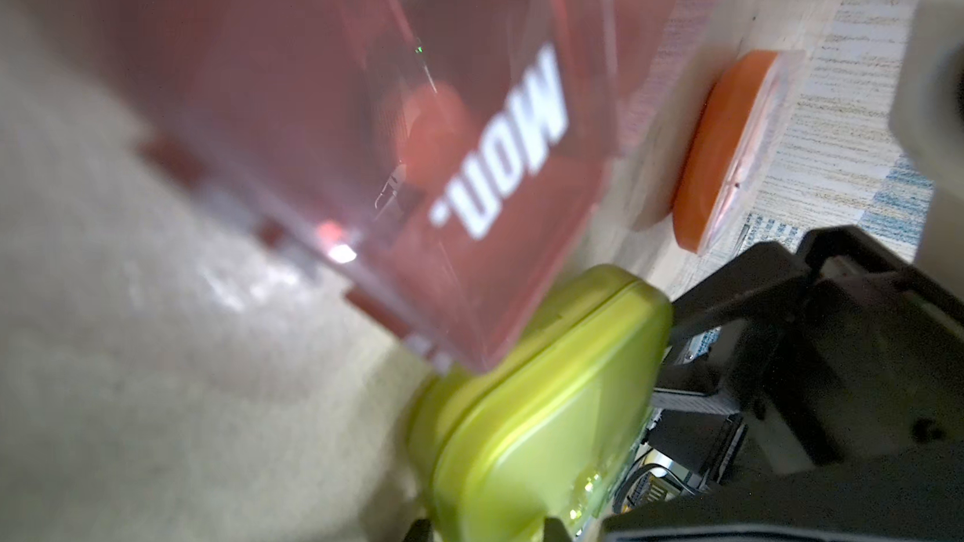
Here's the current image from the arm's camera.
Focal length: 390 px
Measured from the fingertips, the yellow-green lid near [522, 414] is 0.043 meters away.
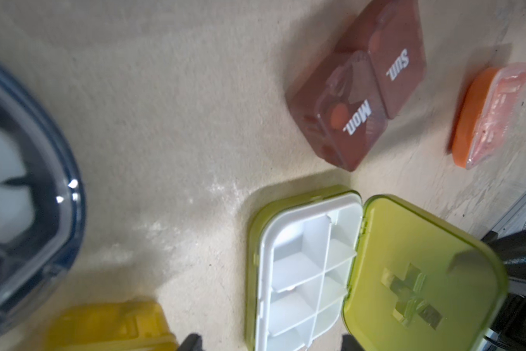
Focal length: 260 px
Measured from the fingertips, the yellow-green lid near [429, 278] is 0.087 meters away.
